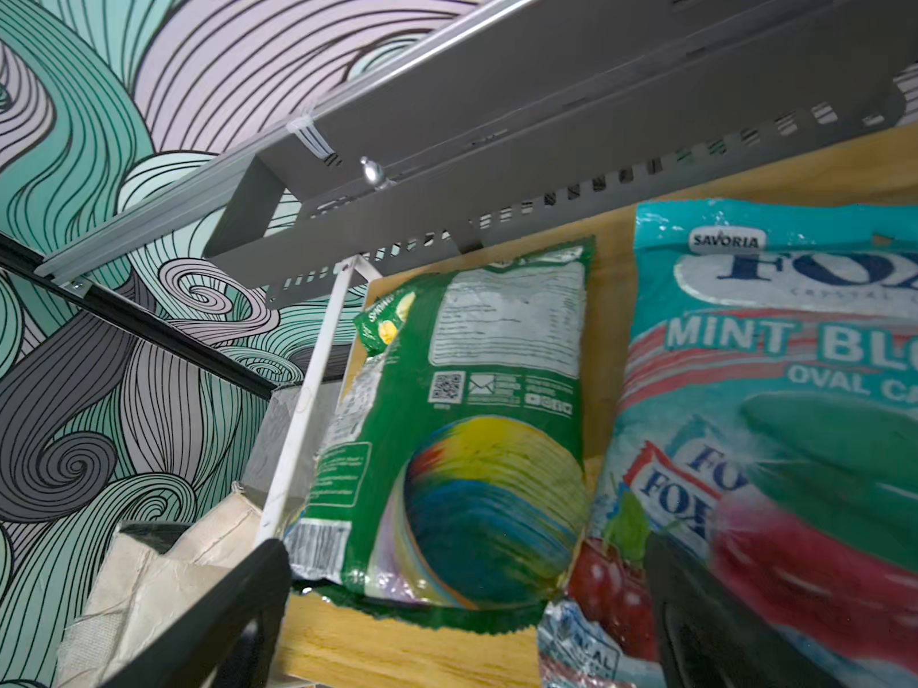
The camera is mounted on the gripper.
Q: Moving the teal-red packet at x=820, y=357 which way, left or right, would make it more off-centre in the picture?
A: right
Q: If the green packet at x=480, y=417 is struck on the side facing toward the teal-red packet at x=820, y=357, which way does it get knocked from the camera's view, left or right?
A: left
